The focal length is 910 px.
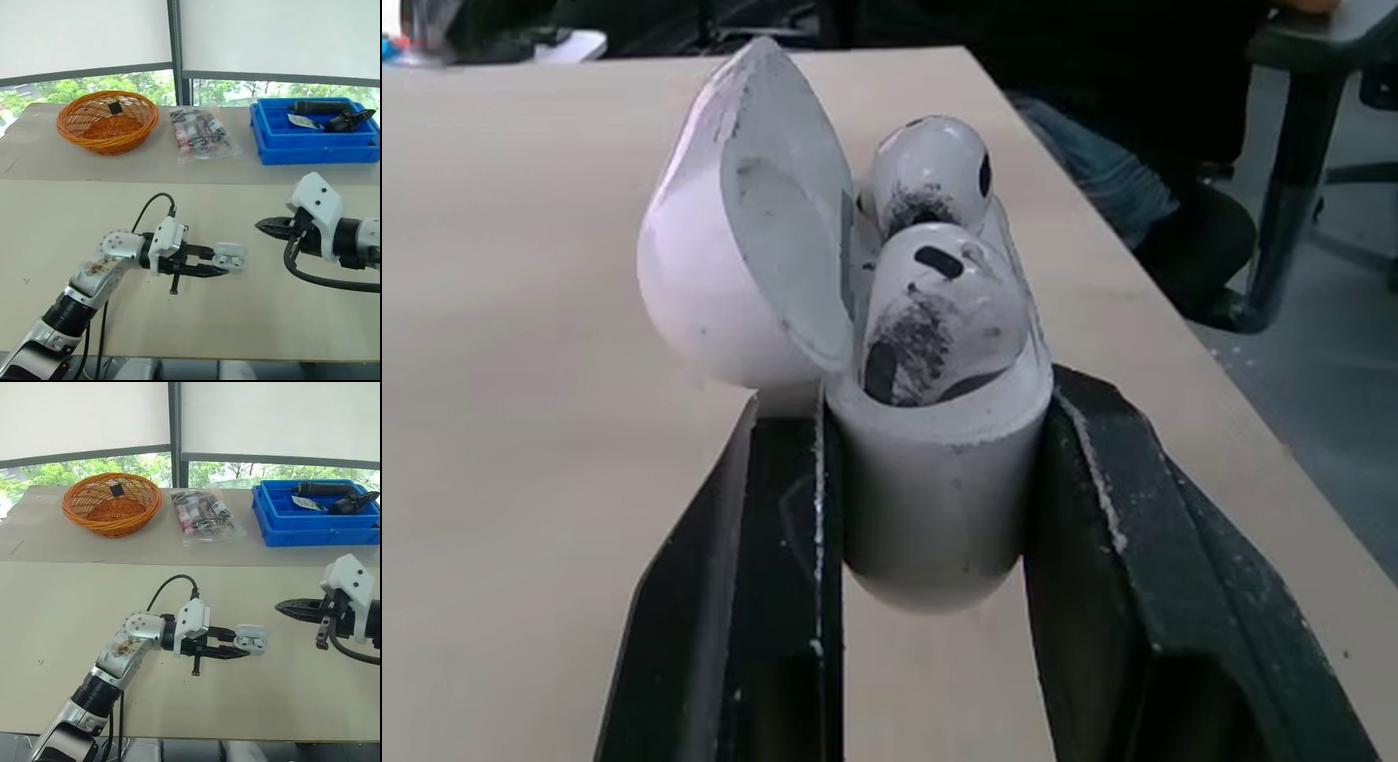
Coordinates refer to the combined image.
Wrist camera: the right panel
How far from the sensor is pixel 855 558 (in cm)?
8.5

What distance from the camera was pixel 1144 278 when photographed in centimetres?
31.3

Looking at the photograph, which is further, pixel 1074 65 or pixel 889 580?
pixel 1074 65

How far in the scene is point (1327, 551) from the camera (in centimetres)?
21.2

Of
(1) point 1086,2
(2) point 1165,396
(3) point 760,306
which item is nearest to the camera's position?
(3) point 760,306

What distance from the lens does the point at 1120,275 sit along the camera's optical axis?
315mm

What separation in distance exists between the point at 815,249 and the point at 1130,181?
86.9cm

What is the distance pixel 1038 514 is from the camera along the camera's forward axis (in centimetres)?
8.3

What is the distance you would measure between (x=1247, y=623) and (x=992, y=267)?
34 mm

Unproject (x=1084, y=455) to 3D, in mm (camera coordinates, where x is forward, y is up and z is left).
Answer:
(74, -6, -16)

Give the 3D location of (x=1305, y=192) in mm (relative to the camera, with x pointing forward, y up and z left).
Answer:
(840, 176, -385)

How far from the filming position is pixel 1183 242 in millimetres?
929

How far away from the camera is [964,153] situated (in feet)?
0.325

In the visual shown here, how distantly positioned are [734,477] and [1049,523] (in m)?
0.027

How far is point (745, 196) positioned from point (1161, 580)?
0.140 ft

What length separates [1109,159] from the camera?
885 millimetres

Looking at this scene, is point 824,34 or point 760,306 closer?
point 760,306
